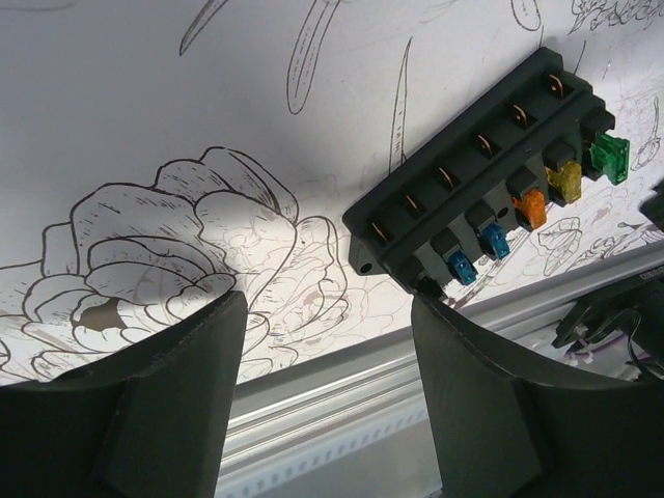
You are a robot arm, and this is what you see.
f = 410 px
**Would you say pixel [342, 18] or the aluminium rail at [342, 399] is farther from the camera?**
The aluminium rail at [342, 399]

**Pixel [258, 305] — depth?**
~16.7cm

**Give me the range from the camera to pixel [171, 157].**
~11.0cm

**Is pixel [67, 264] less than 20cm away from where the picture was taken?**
Yes

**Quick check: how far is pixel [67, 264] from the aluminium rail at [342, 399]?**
~19.6cm

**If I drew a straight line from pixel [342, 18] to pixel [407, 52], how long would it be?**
~2.4cm

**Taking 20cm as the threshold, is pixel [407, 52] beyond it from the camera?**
No

